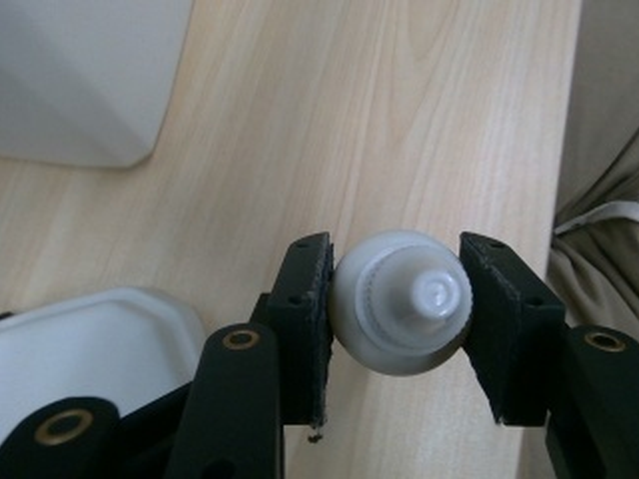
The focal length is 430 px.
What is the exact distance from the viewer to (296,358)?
7.6 centimetres

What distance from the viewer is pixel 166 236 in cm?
16.7

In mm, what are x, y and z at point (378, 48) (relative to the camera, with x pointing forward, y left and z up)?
(182, -25, 81)

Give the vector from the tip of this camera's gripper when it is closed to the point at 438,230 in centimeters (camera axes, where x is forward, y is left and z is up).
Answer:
(5.5, -2.6, 1.0)

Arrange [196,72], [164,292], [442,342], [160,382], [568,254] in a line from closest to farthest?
[442,342] → [160,382] → [164,292] → [196,72] → [568,254]

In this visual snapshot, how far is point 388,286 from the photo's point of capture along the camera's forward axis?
0.266ft

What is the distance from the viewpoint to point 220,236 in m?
0.167

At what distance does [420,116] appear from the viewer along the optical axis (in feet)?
0.576

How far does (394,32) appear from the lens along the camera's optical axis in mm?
184

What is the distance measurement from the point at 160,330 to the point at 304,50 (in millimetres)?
124

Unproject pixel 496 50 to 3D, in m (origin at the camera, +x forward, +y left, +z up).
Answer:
(0.181, -0.077, 0.082)

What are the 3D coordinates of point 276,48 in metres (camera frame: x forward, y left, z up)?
(0.183, 0.018, 0.080)

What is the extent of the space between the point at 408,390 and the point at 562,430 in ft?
0.299

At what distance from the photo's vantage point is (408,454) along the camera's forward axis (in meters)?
0.150

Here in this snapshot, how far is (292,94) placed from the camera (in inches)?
7.03

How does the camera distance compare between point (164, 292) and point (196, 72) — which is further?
point (196, 72)

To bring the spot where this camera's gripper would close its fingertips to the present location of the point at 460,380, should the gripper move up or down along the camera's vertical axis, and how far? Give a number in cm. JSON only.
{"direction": "down", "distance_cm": 4.5}

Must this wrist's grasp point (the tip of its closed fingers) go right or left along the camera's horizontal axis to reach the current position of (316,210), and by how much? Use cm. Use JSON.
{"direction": "left", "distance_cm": 2.1}

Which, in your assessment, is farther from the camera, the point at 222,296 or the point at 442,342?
the point at 222,296

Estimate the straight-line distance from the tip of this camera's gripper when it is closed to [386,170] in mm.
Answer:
69

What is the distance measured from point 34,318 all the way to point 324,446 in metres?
0.103

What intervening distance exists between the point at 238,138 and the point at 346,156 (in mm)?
43

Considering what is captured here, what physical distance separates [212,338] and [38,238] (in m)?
0.129

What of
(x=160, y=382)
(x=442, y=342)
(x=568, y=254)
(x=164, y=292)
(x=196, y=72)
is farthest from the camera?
(x=568, y=254)

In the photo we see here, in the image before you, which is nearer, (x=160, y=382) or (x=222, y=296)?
(x=160, y=382)

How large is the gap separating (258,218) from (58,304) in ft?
0.233

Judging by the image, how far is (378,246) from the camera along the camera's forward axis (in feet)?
0.289
